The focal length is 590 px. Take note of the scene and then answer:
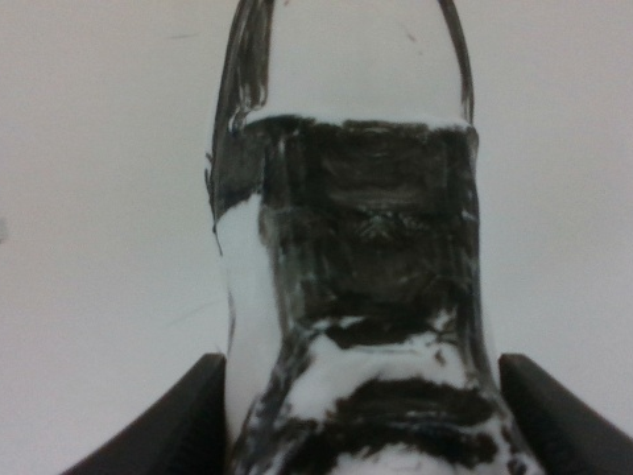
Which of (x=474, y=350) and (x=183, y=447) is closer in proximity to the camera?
(x=183, y=447)

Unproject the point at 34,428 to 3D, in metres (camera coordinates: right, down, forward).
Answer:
(-0.098, 0.066, 0.208)

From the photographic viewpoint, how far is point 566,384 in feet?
0.777

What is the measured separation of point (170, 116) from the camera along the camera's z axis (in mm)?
220

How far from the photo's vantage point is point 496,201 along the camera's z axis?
0.236 metres

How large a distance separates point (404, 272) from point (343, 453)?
1.06 inches

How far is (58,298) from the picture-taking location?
0.693 ft

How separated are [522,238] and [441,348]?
16.7 cm

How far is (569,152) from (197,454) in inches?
8.10

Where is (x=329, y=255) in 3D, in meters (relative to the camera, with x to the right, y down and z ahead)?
(0.002, 0.003, 0.086)

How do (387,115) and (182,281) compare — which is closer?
(387,115)

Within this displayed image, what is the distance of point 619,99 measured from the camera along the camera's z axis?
246 millimetres

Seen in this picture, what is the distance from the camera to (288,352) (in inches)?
3.21

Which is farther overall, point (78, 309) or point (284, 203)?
point (78, 309)

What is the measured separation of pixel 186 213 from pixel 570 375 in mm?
163

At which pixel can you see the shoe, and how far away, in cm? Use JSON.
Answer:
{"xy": [351, 251], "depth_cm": 8.7}

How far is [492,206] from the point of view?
23.6 cm

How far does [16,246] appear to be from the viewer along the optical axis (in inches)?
8.27
